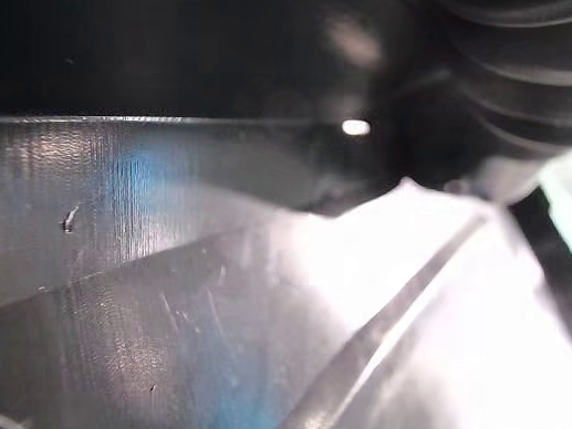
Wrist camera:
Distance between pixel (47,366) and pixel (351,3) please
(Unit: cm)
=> 7.5 centimetres.
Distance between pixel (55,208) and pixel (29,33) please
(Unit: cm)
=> 2.9 centimetres.
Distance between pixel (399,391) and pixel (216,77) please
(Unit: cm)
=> 8.5 centimetres.
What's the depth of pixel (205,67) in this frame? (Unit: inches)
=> 2.4 inches.
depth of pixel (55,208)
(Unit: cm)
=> 6.1 centimetres.
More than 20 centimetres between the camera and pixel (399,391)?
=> Nope.
